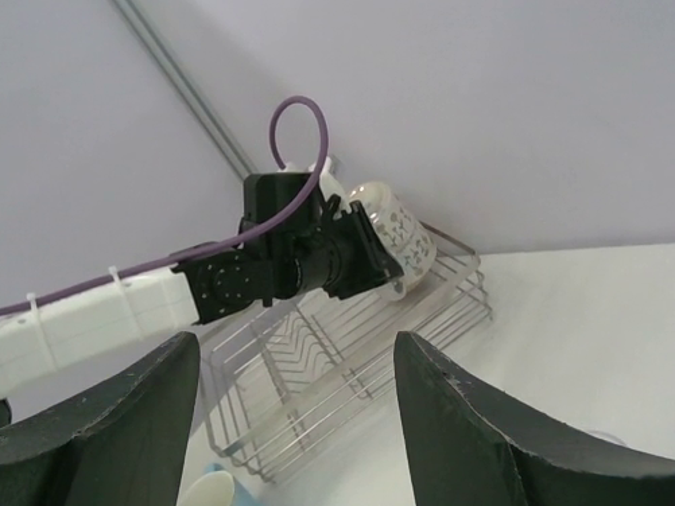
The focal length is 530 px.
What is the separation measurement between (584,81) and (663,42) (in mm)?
80

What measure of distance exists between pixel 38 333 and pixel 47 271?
1.460 feet

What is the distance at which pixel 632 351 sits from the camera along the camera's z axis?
0.555m

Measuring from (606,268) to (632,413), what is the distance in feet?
0.733

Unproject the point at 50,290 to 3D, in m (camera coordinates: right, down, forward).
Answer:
(-0.442, 0.057, 0.784)

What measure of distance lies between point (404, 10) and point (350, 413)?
1.687 ft

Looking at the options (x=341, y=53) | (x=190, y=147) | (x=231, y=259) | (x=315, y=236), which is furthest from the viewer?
(x=190, y=147)

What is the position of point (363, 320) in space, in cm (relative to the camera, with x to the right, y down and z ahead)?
(4.1, 11.0, 85.6)

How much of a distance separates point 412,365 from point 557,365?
525 millimetres

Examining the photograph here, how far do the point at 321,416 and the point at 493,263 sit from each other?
34.1 centimetres

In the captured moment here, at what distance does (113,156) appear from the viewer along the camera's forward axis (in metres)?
0.866

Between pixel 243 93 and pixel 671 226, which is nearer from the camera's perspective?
pixel 671 226

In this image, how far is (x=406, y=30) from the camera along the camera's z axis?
66.5cm

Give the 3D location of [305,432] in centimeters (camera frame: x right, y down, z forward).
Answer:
(-4.3, 23.8, 68.9)

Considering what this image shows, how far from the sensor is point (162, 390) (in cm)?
10.6

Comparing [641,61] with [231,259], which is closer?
[231,259]

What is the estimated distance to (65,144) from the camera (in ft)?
2.668

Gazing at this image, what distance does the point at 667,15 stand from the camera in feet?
1.675

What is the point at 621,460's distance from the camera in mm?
65

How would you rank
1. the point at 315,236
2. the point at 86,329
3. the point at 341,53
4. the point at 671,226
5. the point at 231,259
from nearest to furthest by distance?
the point at 86,329 → the point at 231,259 → the point at 315,236 → the point at 671,226 → the point at 341,53

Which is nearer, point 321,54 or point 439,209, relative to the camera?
point 321,54

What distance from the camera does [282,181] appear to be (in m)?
0.484

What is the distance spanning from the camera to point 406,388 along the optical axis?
134 mm
